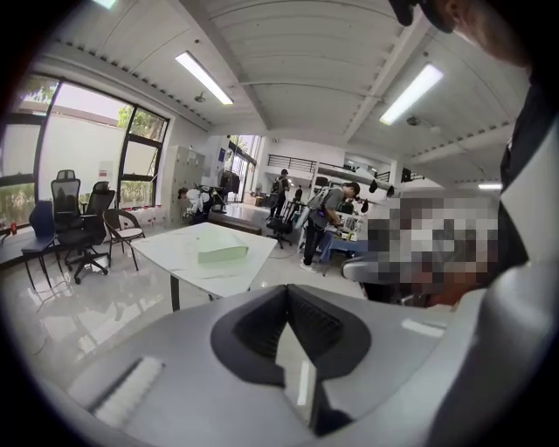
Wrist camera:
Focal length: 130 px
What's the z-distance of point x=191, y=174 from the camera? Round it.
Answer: approx. 2.8 meters
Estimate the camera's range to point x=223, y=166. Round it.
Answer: approx. 4.5 meters
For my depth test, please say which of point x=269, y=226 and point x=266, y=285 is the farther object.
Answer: point x=269, y=226
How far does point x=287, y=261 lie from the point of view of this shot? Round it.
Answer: approx. 2.3 meters
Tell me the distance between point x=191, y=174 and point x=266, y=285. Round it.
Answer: approx. 3.1 meters
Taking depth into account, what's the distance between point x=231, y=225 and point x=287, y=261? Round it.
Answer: approx. 1.7 meters
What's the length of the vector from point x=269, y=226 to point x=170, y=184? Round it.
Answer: approx. 2.4 meters
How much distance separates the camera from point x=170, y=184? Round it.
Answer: approx. 2.3 meters
